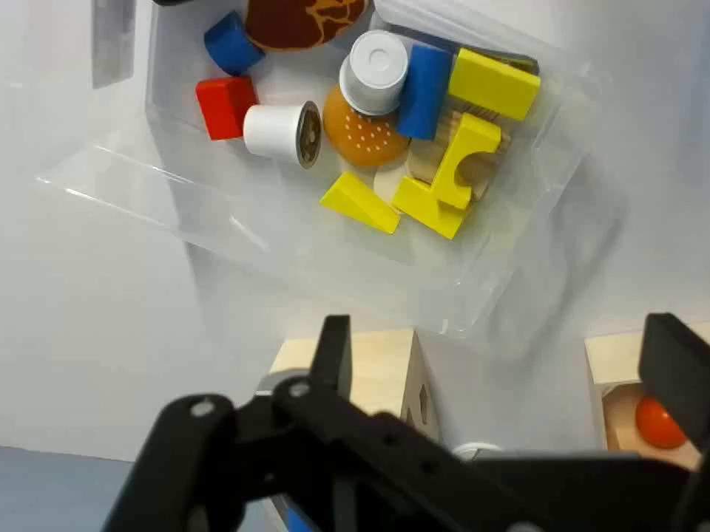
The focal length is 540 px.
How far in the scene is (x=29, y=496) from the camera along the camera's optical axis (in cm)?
72.2

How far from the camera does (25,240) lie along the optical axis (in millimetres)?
569

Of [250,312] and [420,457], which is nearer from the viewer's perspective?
[420,457]

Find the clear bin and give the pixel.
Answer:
(239,222)

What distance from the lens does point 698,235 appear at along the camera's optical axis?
421mm

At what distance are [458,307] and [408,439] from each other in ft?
1.402

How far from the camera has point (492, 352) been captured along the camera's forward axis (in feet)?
1.737

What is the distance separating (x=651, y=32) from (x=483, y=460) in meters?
0.367

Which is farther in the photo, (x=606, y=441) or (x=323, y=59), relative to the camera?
(x=606, y=441)

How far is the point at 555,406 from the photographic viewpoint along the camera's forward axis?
0.551 metres

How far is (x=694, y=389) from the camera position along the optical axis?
4.93 inches

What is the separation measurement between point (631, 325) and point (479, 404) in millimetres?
178

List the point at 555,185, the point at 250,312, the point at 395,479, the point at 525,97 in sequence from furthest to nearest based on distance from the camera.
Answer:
the point at 250,312, the point at 555,185, the point at 525,97, the point at 395,479

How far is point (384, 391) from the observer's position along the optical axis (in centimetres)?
46.7

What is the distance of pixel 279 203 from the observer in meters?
0.485

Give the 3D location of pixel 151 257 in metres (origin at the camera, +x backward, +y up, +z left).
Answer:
(-0.548, 0.008, 0.197)

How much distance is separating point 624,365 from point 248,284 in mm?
354

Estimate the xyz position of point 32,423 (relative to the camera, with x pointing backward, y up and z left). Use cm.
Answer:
(-74.5, -20.7, 41.8)
